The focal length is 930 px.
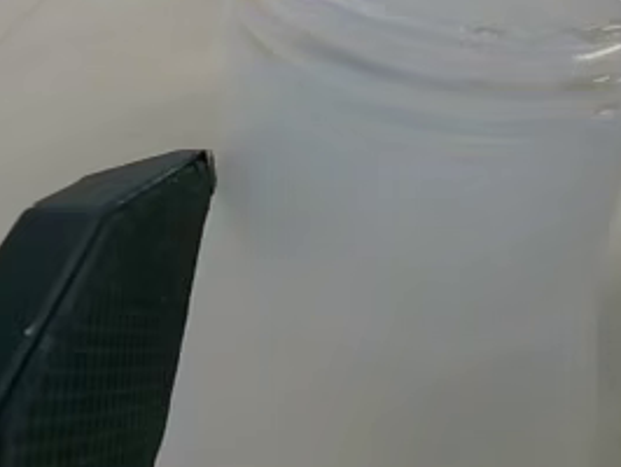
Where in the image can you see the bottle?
[447,176]

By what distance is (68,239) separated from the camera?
75 millimetres

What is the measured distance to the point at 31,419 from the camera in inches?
2.57

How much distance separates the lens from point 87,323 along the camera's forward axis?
0.236ft

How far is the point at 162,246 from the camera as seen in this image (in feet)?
0.29

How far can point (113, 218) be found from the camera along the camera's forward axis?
3.07 inches

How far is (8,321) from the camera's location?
0.224 ft

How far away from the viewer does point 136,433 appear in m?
0.08

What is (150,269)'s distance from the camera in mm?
85
